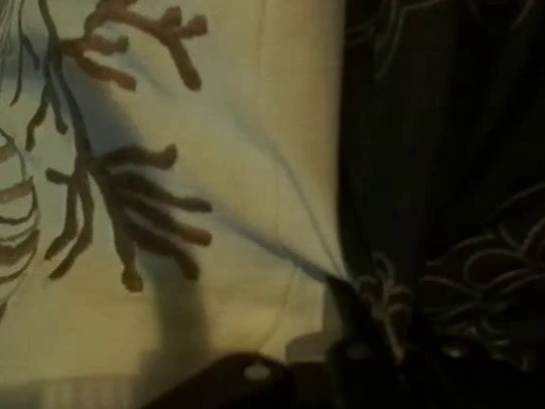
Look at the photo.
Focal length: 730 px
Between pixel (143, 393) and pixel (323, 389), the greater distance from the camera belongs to pixel (143, 393).
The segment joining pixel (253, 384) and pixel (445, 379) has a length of 3.2 cm.
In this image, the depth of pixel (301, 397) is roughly 12.2 cm.
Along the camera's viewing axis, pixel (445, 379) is 12.0 cm out.
